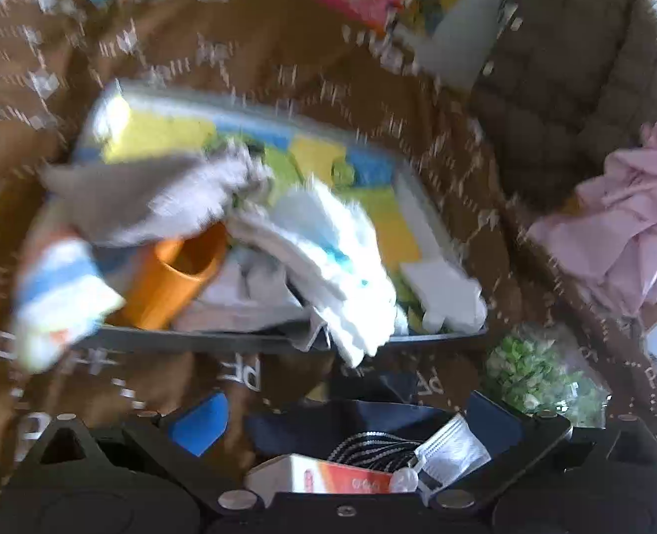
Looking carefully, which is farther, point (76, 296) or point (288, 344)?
point (288, 344)

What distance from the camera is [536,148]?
62.2 cm

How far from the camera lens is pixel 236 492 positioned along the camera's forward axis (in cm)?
5.9

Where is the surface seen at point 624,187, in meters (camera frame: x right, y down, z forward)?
(0.488, -0.149, 0.465)

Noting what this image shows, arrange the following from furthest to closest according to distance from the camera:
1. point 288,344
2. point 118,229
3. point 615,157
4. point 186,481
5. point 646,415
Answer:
point 615,157 > point 646,415 > point 288,344 > point 118,229 > point 186,481

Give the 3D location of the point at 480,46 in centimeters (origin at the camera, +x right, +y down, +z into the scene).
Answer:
(43.4, -67.1, 90.0)

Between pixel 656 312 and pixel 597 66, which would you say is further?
pixel 597 66

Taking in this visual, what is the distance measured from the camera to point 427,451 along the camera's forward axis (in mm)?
190

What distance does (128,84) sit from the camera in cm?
28.9

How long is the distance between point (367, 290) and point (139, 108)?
0.280 meters

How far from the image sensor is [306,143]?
0.403 metres

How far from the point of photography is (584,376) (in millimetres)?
286

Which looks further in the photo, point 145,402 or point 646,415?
point 646,415

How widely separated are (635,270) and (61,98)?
734mm

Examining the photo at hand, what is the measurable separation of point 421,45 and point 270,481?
106.8cm

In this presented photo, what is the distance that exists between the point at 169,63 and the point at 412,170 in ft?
1.039

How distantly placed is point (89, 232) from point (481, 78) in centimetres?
82.0

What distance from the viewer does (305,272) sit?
0.210 m

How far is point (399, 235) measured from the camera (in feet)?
1.333

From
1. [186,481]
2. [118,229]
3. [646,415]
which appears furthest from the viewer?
[646,415]

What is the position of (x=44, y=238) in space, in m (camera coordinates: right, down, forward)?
(-0.144, -0.018, 0.148)

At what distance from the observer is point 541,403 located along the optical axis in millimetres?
255

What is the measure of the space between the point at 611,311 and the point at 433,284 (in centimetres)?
32.2
